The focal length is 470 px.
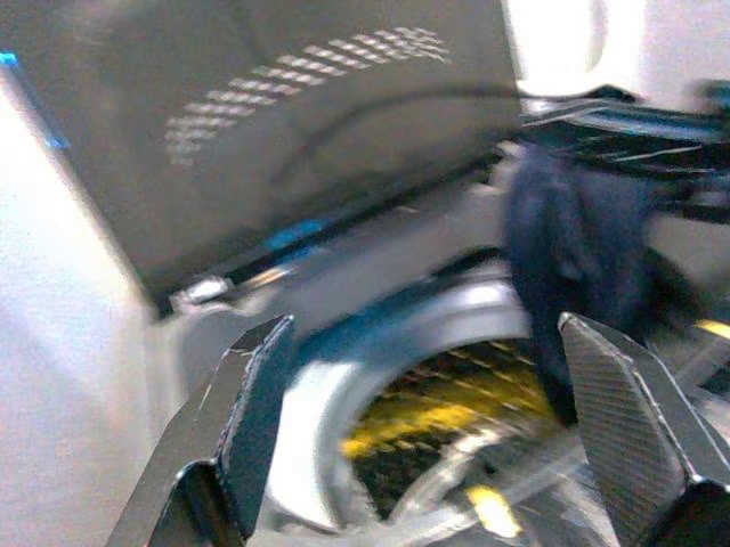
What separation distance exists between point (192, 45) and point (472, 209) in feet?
1.004

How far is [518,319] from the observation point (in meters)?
0.559

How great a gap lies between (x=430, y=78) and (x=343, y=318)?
26.2 cm

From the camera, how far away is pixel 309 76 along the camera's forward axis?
41.9 cm

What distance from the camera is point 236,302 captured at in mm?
416

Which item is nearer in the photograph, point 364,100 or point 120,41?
point 120,41

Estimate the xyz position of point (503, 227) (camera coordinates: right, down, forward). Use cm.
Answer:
(14.9, -4.9, 50.7)

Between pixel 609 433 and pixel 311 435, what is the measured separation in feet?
1.285

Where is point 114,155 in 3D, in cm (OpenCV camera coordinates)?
(-20.3, -9.3, 37.1)

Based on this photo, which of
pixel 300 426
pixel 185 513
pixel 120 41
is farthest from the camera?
pixel 300 426

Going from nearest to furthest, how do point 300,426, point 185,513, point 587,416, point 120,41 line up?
point 185,513
point 587,416
point 120,41
point 300,426

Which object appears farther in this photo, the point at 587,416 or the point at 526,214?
the point at 526,214

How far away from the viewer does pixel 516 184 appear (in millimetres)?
485

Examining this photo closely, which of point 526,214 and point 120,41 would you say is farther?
point 526,214

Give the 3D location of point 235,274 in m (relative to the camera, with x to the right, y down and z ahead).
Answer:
(-0.121, 0.002, 0.427)

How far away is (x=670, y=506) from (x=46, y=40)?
17.16 inches

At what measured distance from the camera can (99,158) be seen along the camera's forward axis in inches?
14.42

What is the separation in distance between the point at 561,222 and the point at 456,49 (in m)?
0.205

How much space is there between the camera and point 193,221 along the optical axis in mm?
411

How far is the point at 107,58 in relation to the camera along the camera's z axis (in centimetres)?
35.4

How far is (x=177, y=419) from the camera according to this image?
0.075 m

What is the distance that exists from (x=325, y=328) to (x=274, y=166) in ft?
0.565

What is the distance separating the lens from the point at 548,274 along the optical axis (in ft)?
1.575
